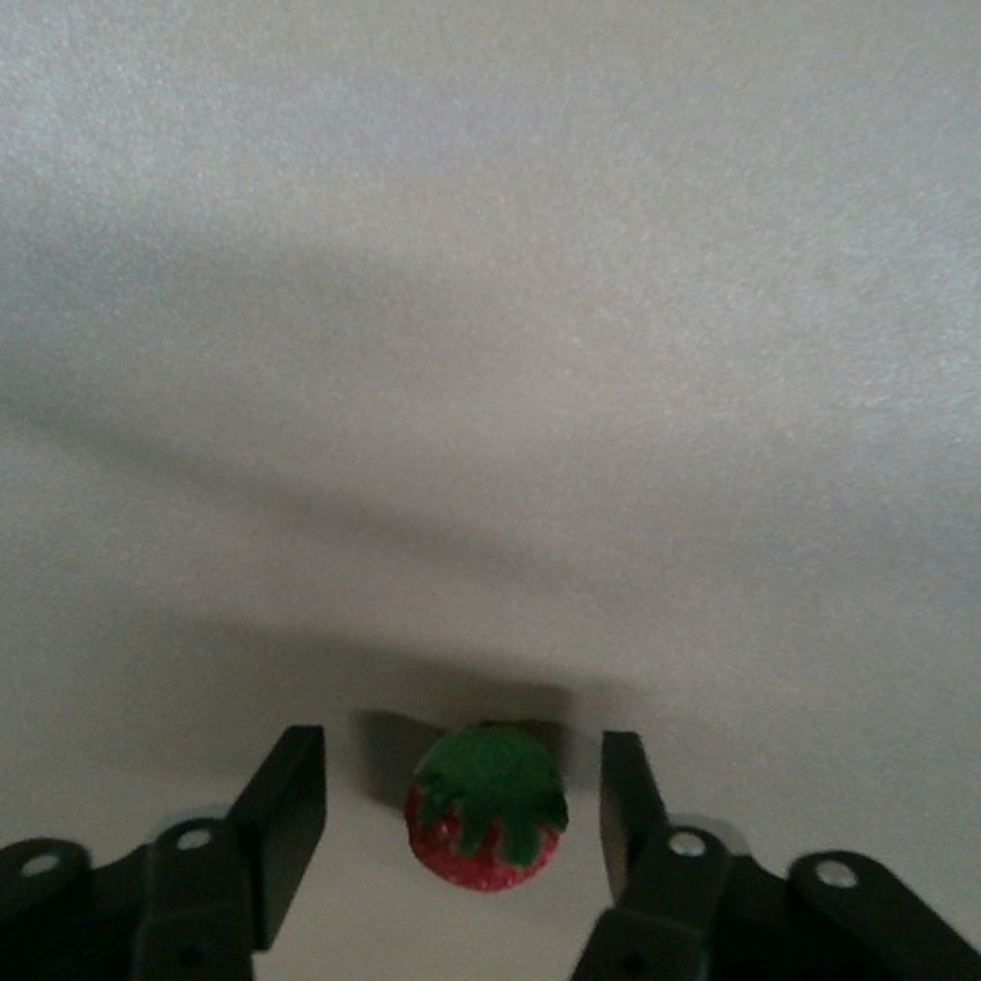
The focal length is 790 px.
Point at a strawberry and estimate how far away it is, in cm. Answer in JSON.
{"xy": [485, 806], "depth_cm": 14.7}
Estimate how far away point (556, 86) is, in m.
0.138
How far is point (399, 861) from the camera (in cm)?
17.5
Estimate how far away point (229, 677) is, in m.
0.164
